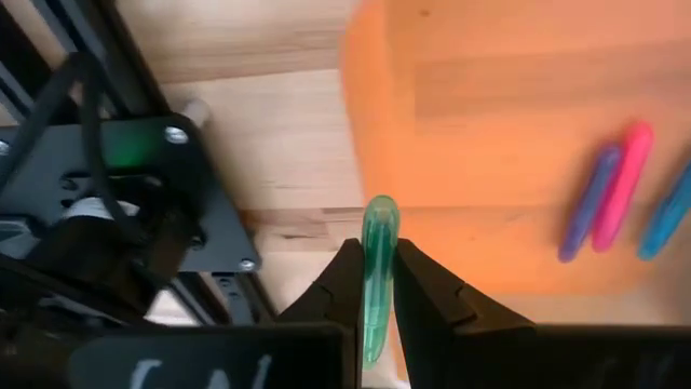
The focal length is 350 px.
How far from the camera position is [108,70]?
159 mm

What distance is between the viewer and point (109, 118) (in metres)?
0.174

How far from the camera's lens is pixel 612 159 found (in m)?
0.178

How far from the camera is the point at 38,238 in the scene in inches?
9.04

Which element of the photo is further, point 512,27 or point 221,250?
point 221,250

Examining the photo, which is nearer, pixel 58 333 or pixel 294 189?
pixel 58 333

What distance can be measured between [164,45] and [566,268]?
0.284 meters

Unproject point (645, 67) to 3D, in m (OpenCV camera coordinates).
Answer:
(0.128, -0.056, 0.149)

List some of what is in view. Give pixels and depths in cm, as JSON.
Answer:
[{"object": "green marker", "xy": [378, 269], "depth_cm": 10.0}]

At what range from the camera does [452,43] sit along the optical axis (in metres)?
0.151

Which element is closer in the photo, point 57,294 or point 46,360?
point 46,360

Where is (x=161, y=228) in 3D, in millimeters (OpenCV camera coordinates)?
(-101, 17, 187)

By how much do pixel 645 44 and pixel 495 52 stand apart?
6.0 centimetres

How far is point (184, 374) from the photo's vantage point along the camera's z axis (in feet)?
0.118

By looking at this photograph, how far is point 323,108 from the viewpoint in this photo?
0.588 ft

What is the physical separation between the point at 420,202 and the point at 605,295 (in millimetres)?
173

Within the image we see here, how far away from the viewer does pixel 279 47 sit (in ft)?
0.523

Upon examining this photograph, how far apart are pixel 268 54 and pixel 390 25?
2.26 inches
